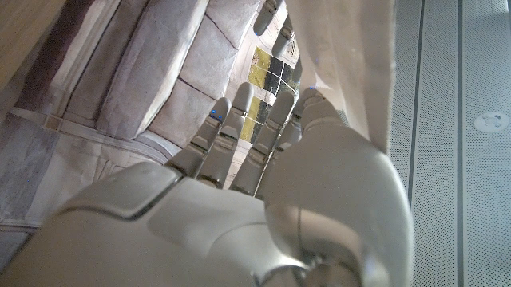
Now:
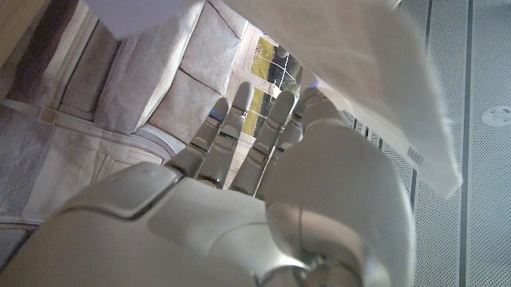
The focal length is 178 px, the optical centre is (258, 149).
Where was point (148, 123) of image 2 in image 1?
[148, 129]
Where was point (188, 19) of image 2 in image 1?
[187, 32]
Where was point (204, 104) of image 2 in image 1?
[202, 111]
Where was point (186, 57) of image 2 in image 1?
[185, 67]
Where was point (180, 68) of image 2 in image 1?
[179, 78]
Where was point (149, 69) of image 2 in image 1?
[150, 79]
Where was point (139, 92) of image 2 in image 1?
[140, 101]
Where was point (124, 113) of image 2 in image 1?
[125, 120]
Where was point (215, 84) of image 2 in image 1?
[213, 92]
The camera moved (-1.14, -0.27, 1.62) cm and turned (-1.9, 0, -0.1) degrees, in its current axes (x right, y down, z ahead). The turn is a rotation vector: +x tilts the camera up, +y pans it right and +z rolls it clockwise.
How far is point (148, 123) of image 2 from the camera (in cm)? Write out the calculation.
Match in image 1: (148, 129)
Lens distortion: small
Corrected for the turn = (148, 129) rotated by (1.9, 0, 0.1) degrees = (148, 123)
Disparity in x = 148 − 148 = 0 px, too small to triangulate
Estimated depth ≈ 42.1 cm
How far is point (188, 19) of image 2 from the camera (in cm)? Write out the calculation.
Match in image 1: (187, 32)
Lens distortion: small, but non-square pixels can throw off triangulation
Estimated depth ≈ 44.0 cm
